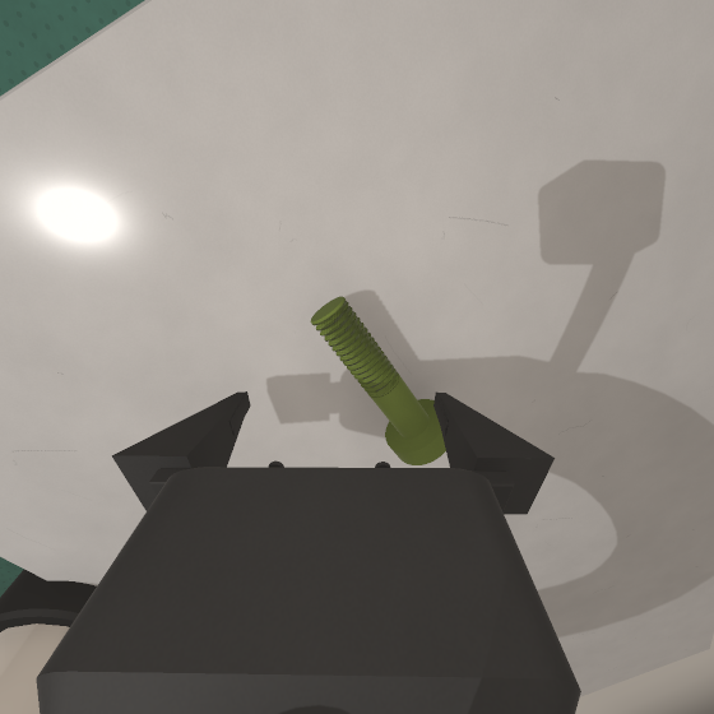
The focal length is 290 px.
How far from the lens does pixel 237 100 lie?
11.2cm

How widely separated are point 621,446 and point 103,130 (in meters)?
0.363

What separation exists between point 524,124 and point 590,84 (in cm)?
3.1

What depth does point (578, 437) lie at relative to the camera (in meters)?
0.217

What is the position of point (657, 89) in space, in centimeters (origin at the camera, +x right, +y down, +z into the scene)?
(13.4, -11.9, 12.9)

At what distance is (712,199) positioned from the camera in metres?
0.154

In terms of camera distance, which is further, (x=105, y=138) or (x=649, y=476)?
(x=649, y=476)

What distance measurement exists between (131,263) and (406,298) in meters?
0.131

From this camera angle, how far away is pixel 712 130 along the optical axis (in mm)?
139

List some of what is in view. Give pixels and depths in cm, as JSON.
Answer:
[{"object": "bolt", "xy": [383, 385], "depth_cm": 14.3}]

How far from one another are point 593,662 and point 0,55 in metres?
1.554

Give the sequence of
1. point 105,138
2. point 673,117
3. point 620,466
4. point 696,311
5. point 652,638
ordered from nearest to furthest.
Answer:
point 105,138
point 673,117
point 696,311
point 620,466
point 652,638

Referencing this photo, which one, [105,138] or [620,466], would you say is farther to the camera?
[620,466]

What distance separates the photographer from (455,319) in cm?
16.3

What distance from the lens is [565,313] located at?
0.561 ft

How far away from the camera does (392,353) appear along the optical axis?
167mm

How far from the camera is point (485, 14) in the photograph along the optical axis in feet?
0.365

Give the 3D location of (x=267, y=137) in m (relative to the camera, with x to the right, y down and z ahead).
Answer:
(-0.037, -0.090, 0.118)
